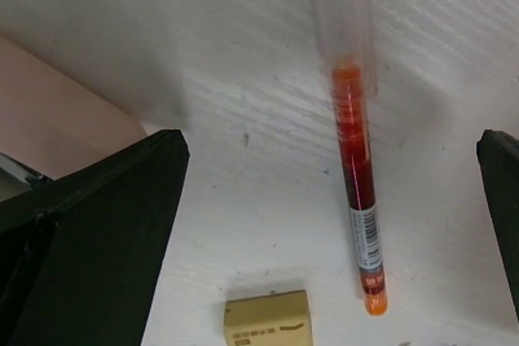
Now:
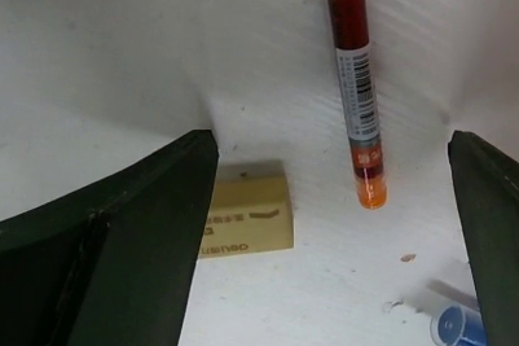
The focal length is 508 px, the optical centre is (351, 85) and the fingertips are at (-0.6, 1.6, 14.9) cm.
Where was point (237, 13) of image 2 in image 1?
[273, 183]
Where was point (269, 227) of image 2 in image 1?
[295, 335]
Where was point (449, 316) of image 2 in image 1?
out of view
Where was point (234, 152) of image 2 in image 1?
[266, 276]
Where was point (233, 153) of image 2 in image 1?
[265, 277]
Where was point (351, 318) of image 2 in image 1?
out of view
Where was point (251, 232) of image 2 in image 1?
[280, 340]
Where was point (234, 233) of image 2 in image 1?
[266, 342]
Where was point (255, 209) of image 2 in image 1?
[284, 323]
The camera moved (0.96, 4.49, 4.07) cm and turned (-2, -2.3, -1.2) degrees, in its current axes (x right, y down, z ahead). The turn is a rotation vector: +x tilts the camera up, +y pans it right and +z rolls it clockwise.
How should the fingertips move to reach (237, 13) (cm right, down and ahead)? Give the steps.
Match in image 1: (273, 183)
Lens distortion: small
With the camera's turn undone = (273, 183) rotated by (2, 2.3, 1.2) degrees = (292, 163)
Parallax in y = 163 - 13 = 150 px
Pixels from centre = 163 - 85 = 78 px
Depth = (focal length * move down - pixels from centre * move ahead) / parallax = (508 * 4.49 - 78 * 4.07) / 150 = (2280.92 - 317.46) / 150 = 1963.46 / 150 = 13.1 cm
Right of the camera = (x - centre x) * depth / focal length = (237 - 351) * 13.1 / 508 = -2.9 cm
Down from the camera = (y - centre y) * depth / focal length = (13 - 85) * 13.1 / 508 = -1.9 cm
Offset = (right, down, depth) - fingertips = (-2.9, -1.9, 13.1) - (-0.6, 1.6, 14.9) = (-2.3, -3.5, -1.8) cm
If I closed now, would that point be between the fingertips? no
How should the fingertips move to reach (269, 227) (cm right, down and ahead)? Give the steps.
Match in image 1: (295, 335)
Lens distortion: small
With the camera's turn undone = (295, 335) rotated by (2, 2.3, 1.2) degrees = (311, 311)
Parallax in y = 311 - 227 = 84 px
Pixels from centre = 311 - 85 = 226 px
Depth = (focal length * move down - pixels from centre * move ahead) / parallax = (508 * 4.49 - 226 * 4.07) / 84 = (2280.92 - 919.82) / 84 = 1361.1 / 84 = 16.2 cm
Right of the camera = (x - centre x) * depth / focal length = (269 - 351) * 16.2 / 508 = -2.6 cm
Down from the camera = (y - centre y) * depth / focal length = (227 - 85) * 16.2 / 508 = 4.5 cm
Offset = (right, down, depth) - fingertips = (-2.6, 4.5, 16.2) - (-0.6, 1.6, 14.9) = (-2.0, 2.9, 1.3) cm
If I closed now, would that point be between the fingertips? no
